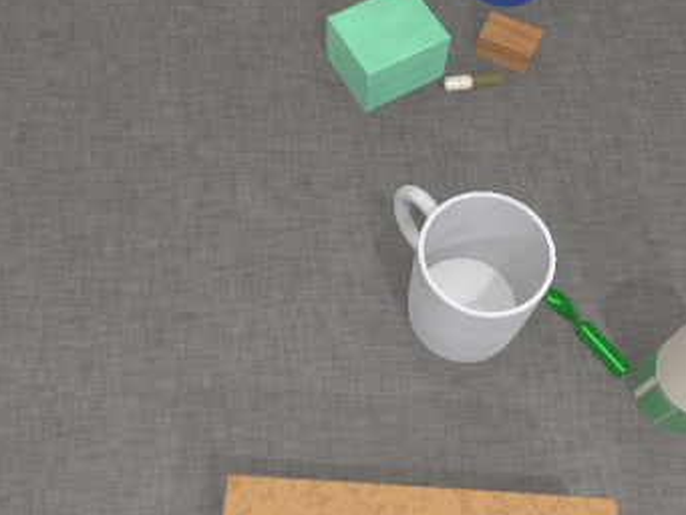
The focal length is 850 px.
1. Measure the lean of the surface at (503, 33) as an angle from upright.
89 deg
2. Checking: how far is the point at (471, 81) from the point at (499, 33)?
4.4 cm
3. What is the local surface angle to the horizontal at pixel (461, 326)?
90 deg
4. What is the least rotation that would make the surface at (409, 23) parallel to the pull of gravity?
90 deg
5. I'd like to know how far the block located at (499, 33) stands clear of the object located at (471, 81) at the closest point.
1.2 cm
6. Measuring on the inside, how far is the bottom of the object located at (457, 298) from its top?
8.6 cm
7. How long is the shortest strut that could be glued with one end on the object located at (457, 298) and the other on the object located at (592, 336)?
1.0 cm
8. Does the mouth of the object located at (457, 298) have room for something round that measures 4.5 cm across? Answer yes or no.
yes
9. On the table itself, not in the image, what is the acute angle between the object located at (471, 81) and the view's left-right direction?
9 deg
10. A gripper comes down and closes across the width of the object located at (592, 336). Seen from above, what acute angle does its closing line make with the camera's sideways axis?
40 deg
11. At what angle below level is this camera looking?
66 deg
